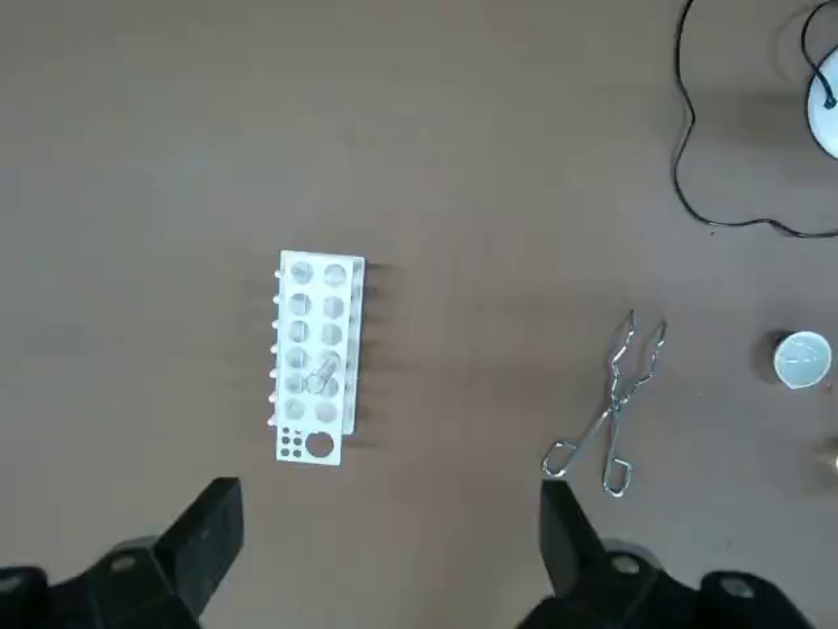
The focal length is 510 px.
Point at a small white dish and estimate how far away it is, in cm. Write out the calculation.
Location: (804, 353)
Endpoints: (802, 332), (802, 387)
Size in pixels = 387 - 332 = 55 px
Actual size ≈ 6.6 cm
Distance from the camera = focal length · actual size / size in pixels = 510 · 6.6 / 55 = 61.2 cm
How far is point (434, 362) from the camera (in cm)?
62.3
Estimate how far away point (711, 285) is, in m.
0.600
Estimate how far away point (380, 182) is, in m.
0.592
